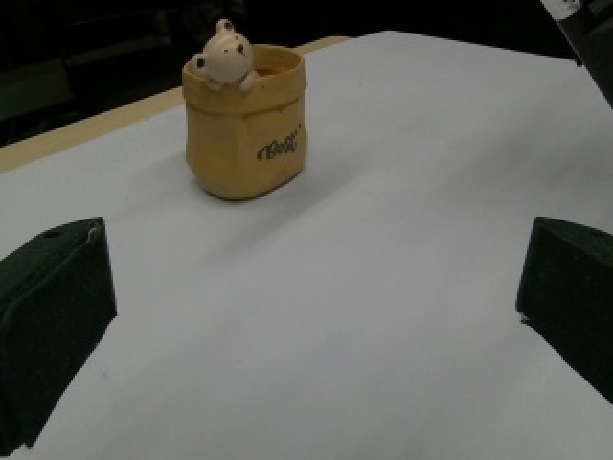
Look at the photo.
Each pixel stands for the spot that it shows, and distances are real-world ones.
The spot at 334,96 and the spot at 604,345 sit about 37 centimeters from each other.
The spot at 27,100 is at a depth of 138 centimeters.
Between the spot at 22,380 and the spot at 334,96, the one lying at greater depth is the spot at 334,96.
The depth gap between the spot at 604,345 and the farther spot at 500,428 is 8 centimeters.
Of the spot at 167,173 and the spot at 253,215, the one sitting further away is the spot at 167,173.
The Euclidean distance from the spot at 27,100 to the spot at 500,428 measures 169 centimeters.
